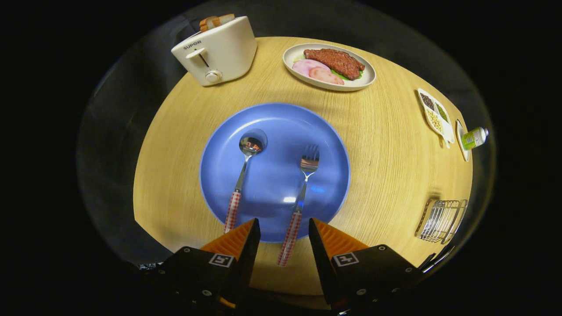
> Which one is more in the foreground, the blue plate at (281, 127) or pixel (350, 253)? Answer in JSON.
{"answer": "pixel (350, 253)"}
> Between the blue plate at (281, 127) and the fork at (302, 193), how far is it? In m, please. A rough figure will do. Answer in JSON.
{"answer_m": 0.11}
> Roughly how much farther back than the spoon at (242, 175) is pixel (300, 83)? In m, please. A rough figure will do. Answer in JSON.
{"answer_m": 0.04}
